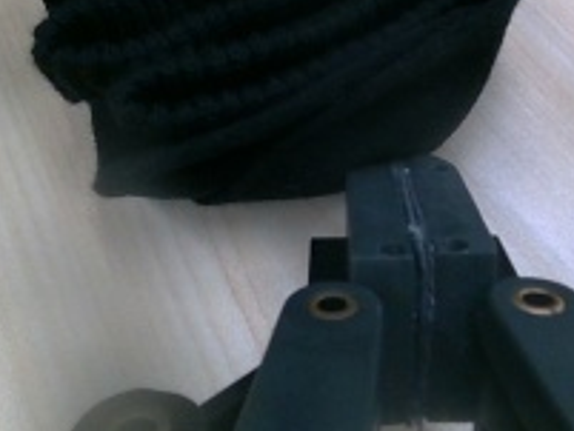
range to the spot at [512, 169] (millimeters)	116
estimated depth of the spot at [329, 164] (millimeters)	95
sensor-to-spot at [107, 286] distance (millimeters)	117
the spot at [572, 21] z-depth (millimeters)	129
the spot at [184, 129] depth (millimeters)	99
